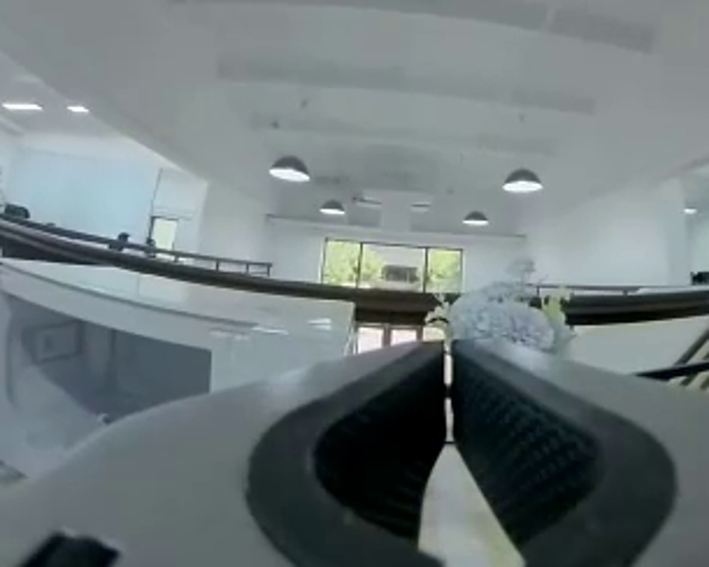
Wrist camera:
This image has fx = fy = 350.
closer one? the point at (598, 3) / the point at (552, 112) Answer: point at (598, 3)
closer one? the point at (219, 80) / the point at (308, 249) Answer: point at (219, 80)
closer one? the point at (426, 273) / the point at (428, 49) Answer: point at (428, 49)
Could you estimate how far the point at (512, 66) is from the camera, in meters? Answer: 3.01
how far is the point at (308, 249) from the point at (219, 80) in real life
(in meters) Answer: 3.41
